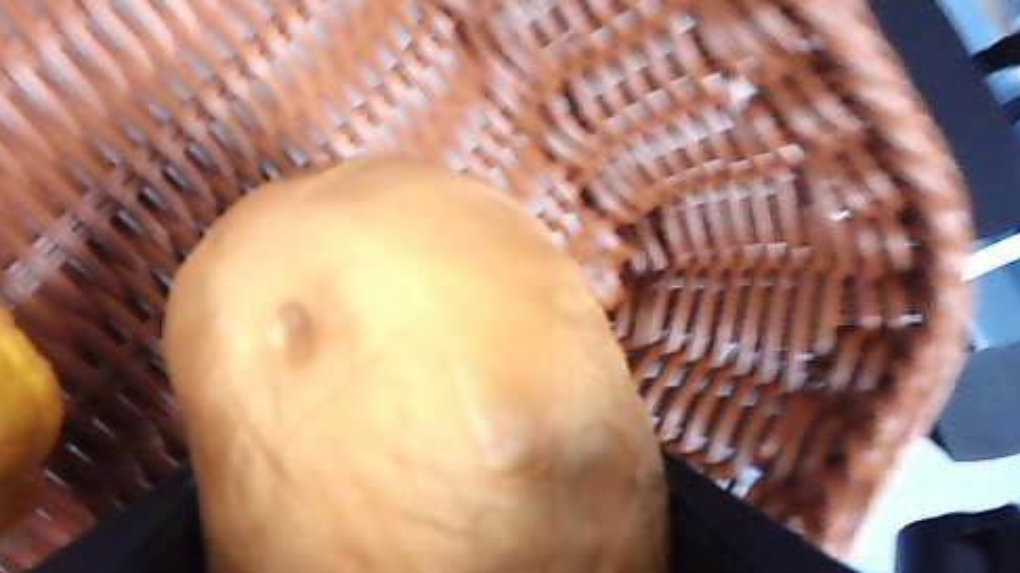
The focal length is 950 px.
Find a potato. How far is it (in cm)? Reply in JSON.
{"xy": [429, 473], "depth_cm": 8.9}
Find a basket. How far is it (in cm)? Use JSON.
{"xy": [66, 11], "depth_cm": 17.6}
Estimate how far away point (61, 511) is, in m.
0.176
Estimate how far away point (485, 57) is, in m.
0.220
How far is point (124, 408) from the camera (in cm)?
18.6
